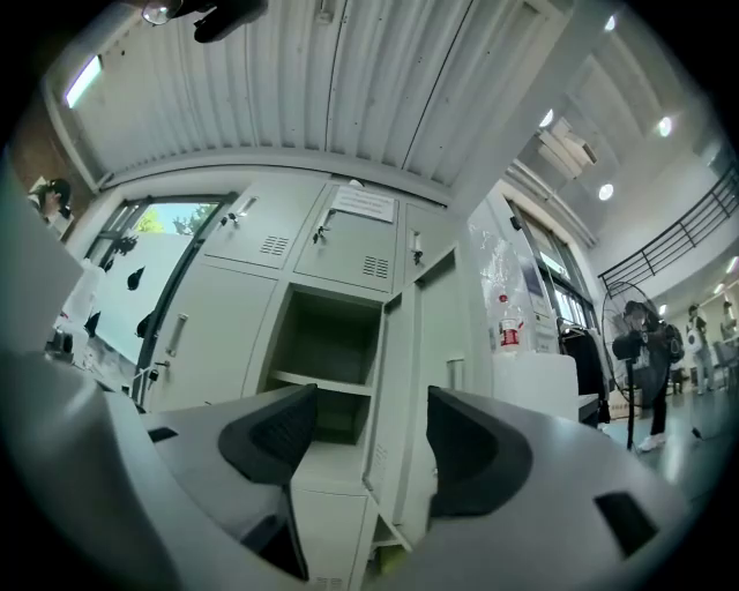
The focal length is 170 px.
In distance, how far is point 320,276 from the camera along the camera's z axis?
431mm

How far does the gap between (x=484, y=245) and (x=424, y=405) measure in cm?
83.5

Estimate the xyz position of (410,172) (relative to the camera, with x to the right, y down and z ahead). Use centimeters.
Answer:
(39.1, -123.0, 143.0)

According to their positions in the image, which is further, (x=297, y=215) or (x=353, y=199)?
(x=353, y=199)

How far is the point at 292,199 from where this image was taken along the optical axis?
0.53 meters

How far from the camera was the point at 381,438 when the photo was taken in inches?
11.56

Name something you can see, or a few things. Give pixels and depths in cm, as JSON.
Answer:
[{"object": "locker", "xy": [328, 384], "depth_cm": 39.0}]

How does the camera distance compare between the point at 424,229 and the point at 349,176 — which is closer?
the point at 424,229

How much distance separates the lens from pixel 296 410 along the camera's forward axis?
71mm

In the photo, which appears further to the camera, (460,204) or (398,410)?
(460,204)

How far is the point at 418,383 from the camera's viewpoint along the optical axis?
241 mm

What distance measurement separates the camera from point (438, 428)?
76mm

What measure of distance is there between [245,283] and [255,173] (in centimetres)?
156.9

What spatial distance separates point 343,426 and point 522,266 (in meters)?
2.07

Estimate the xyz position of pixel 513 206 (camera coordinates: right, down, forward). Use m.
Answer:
(3.047, -2.013, 2.817)

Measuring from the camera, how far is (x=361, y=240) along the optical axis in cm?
50.4

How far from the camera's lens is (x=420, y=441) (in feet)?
0.63
